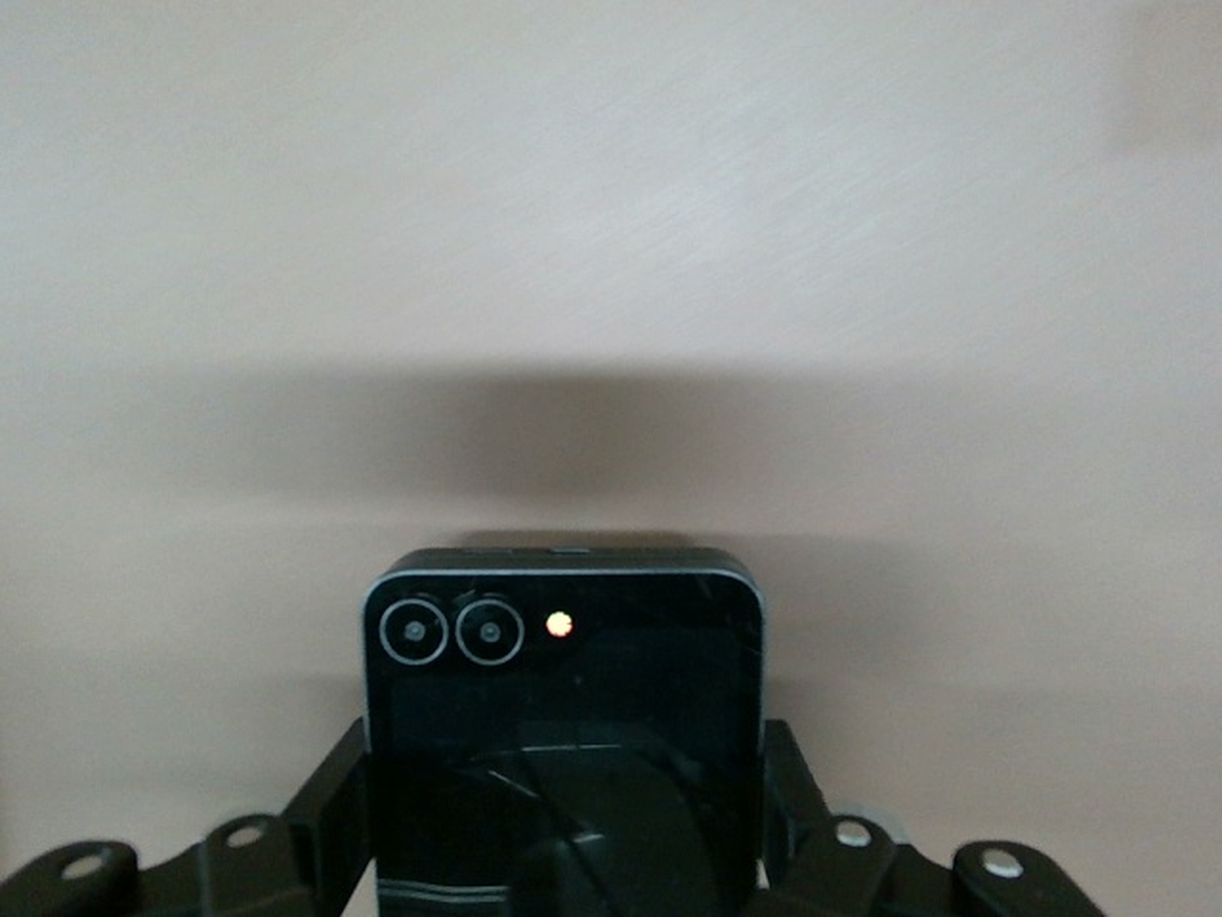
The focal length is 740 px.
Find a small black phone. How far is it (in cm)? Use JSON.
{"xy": [566, 711], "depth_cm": 12.9}
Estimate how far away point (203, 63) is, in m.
0.151
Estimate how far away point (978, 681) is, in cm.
17.5
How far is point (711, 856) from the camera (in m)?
0.132
